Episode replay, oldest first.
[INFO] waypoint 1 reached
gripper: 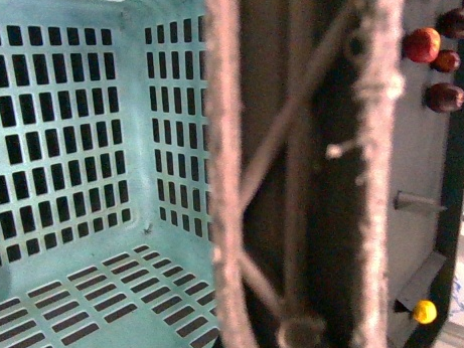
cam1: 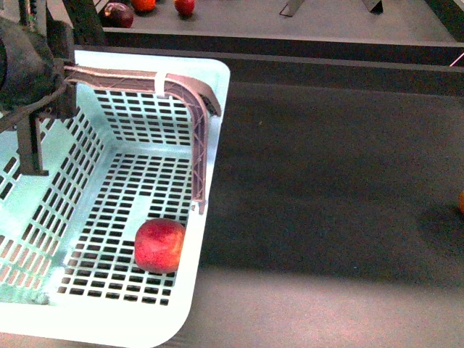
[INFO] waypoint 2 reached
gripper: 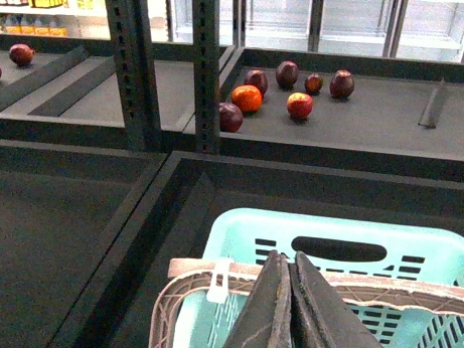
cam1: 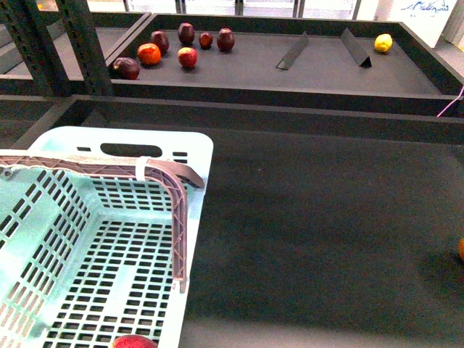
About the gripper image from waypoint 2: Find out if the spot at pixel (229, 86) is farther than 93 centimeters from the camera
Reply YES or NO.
YES

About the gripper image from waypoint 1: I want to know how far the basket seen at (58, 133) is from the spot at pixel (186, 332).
17.4 centimeters

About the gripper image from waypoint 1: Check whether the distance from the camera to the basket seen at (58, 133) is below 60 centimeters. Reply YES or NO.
YES

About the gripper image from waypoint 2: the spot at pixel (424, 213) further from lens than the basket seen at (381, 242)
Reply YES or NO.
YES

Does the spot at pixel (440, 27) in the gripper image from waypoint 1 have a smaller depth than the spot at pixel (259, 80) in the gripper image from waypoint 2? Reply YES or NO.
YES

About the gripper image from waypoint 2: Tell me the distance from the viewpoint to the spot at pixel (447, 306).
21.8 centimeters

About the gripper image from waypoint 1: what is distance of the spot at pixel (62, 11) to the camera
28.6 centimeters

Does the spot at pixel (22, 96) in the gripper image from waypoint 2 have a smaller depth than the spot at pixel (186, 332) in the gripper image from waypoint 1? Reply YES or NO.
NO

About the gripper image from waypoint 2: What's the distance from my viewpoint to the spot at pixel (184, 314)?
32.1 centimeters

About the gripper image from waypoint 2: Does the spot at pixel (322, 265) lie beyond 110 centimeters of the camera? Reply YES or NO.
NO

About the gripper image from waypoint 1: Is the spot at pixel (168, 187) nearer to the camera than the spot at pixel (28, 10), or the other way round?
the spot at pixel (28, 10)

